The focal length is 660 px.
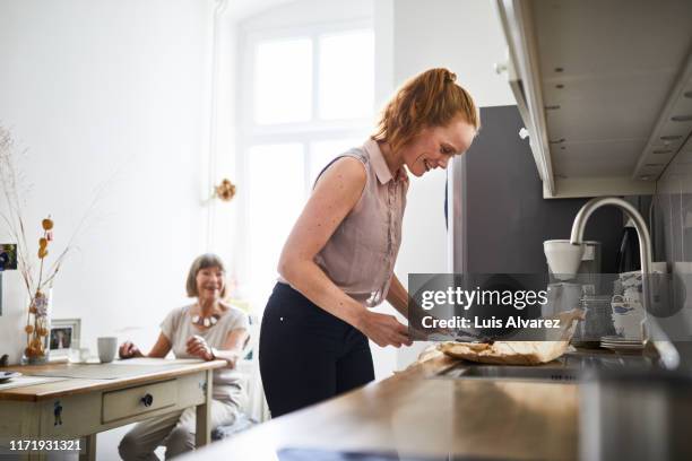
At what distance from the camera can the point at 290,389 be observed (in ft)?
4.42

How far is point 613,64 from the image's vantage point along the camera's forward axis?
3.38ft

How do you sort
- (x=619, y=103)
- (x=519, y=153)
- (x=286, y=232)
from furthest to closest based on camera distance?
(x=286, y=232) > (x=519, y=153) > (x=619, y=103)

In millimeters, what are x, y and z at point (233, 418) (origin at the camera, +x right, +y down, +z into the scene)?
(-490, 820, 2863)

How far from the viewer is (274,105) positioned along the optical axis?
15.2 feet

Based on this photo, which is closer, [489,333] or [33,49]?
[489,333]

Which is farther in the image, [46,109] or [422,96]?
[46,109]

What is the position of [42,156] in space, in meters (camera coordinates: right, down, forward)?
(-1.36, -0.33, 2.95)

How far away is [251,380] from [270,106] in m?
1.91

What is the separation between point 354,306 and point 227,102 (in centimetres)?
355

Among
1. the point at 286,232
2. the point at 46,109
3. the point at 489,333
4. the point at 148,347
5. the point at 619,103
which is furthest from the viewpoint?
the point at 286,232

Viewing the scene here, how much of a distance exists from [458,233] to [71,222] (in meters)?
1.82

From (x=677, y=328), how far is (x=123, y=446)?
2155mm

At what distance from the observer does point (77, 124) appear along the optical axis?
125 inches

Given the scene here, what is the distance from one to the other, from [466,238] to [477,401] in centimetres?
181

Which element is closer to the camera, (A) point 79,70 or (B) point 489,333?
(B) point 489,333

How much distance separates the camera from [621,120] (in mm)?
1342

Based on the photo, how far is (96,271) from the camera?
3.26 metres

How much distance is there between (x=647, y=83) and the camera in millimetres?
1105

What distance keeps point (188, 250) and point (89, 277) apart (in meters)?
0.93

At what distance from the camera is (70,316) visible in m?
3.07

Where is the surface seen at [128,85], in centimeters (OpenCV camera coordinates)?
(-118, -79, 355)

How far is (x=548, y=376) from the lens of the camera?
4.23ft
